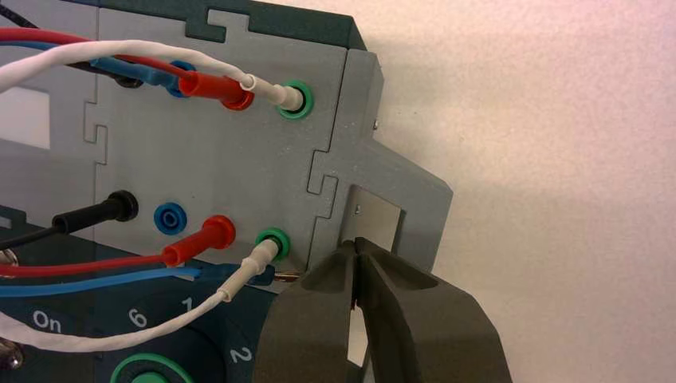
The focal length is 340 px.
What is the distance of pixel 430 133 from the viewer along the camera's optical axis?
20.0 centimetres

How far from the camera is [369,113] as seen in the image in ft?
0.406

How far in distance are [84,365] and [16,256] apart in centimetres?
6.3

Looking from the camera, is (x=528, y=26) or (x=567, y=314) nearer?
(x=528, y=26)

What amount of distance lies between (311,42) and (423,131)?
0.340 feet

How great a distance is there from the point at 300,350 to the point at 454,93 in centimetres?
16.9

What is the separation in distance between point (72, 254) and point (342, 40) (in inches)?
6.12

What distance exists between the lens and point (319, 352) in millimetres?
69

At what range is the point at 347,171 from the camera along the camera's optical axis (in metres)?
0.125

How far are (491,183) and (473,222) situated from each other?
26 mm

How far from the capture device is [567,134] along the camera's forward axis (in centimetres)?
18.7

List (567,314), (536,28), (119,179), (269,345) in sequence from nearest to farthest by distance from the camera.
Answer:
(269,345), (119,179), (536,28), (567,314)

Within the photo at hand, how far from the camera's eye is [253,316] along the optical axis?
0.146 m

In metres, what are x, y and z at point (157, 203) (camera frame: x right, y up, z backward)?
(-0.075, -0.006, -0.142)

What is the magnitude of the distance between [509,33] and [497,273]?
5.48 inches

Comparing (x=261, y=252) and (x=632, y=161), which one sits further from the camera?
(x=632, y=161)

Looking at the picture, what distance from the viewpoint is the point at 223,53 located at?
124mm

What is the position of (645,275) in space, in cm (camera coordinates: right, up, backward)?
(17.7, -5.0, -19.3)

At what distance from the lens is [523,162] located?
0.636ft

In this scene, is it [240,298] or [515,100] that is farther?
[515,100]

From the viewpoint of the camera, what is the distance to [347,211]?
0.131m

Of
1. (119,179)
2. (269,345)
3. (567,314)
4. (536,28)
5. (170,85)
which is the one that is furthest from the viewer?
(567,314)

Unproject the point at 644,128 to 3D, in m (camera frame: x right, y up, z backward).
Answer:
(0.164, 0.032, -0.180)
